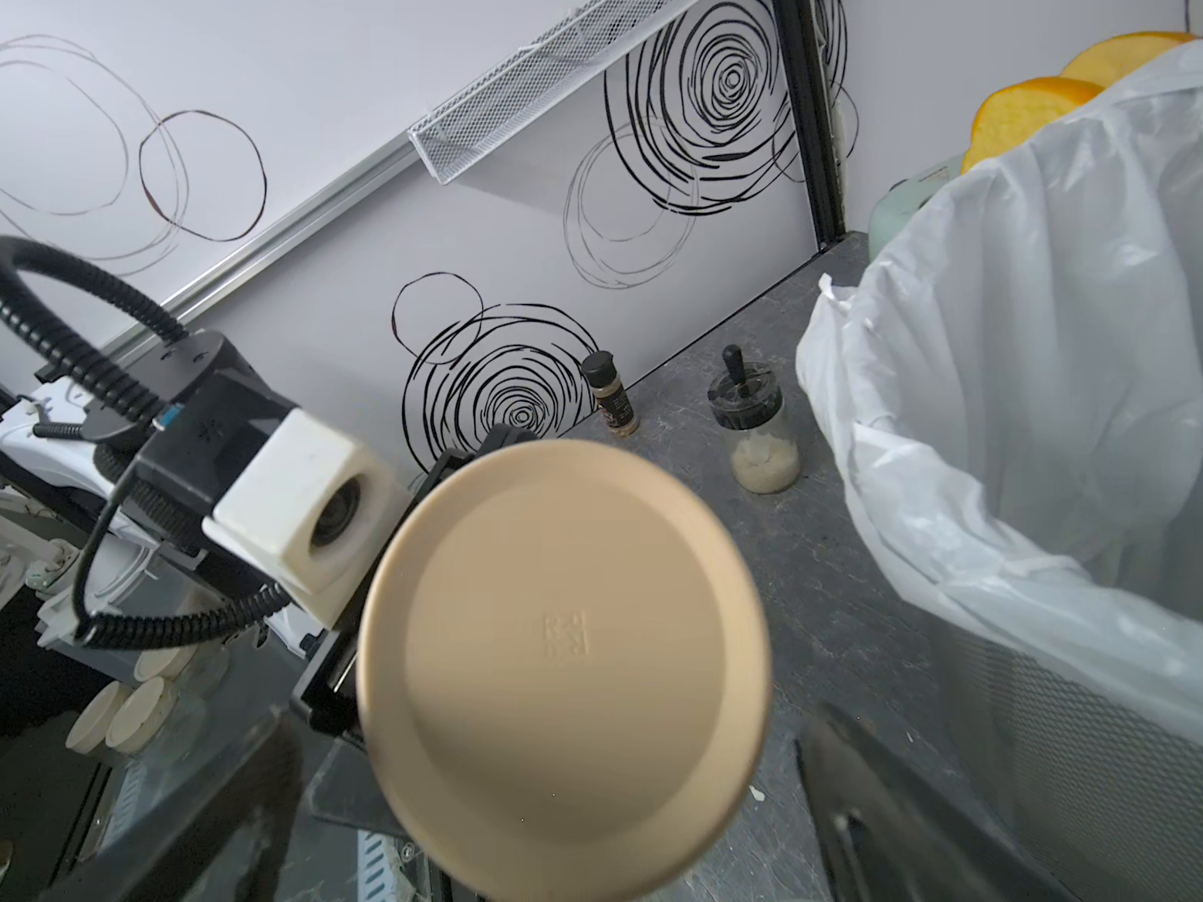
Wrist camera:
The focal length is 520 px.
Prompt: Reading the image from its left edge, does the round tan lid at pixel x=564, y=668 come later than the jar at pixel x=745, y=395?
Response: No.

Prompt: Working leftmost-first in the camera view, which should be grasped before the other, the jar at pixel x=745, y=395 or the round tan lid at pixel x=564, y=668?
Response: The round tan lid.

